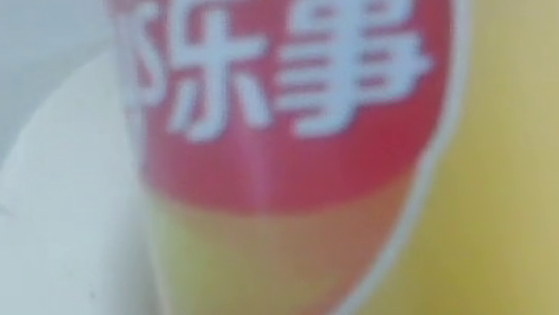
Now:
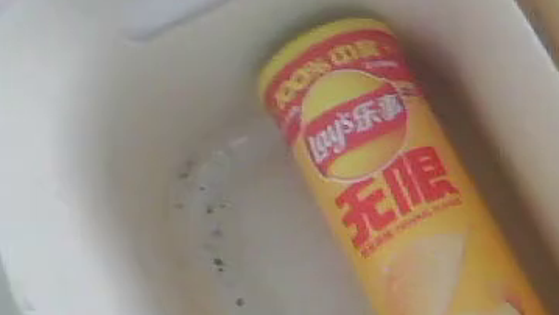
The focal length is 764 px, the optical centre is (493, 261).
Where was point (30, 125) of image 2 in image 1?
[85, 181]
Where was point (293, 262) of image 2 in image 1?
out of view
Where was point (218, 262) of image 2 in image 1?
out of view
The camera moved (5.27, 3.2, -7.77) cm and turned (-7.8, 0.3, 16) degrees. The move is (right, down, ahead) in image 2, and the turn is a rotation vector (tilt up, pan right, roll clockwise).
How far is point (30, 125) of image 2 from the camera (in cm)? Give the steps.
Match in image 1: (85, 181)
Lens distortion: too large to triangulate
Depth ≈ 29.0 cm
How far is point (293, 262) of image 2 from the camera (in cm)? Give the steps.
Match in image 1: out of view, so can't triangulate
Depth ≈ 40.1 cm
